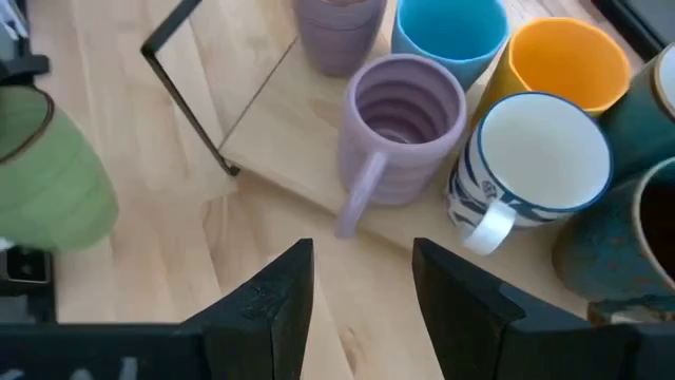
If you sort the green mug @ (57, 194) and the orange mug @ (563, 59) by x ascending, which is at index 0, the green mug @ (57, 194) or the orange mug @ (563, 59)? The green mug.
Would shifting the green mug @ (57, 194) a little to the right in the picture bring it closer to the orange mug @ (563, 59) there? Yes.
